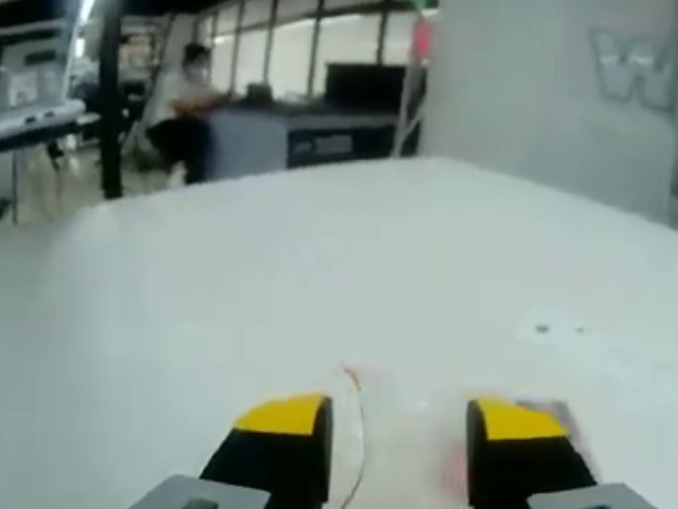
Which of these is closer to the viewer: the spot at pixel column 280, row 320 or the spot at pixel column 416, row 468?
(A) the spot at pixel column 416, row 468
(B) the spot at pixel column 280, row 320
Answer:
A
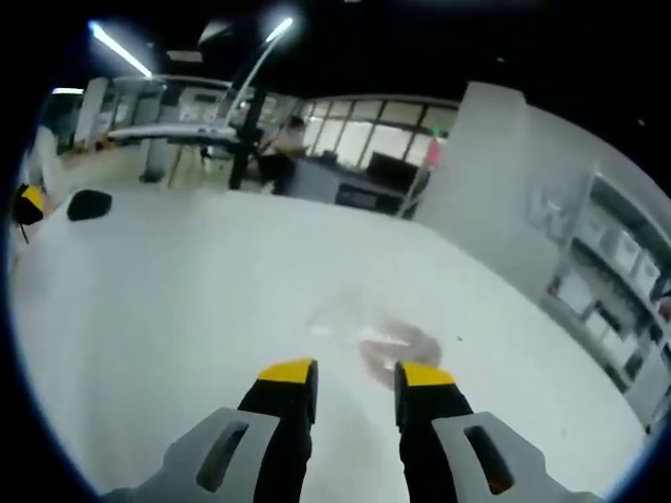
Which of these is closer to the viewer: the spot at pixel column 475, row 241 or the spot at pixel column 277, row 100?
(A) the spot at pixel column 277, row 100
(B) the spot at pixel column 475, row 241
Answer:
B
